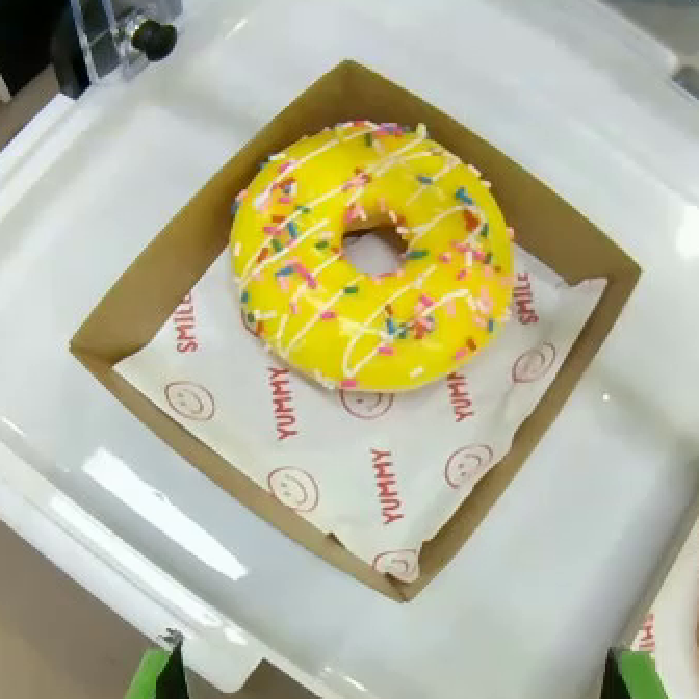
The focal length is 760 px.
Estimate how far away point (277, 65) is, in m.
0.28
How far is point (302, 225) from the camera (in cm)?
22.7
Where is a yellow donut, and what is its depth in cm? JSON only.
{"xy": [358, 329], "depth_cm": 22.5}
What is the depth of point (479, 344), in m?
0.24
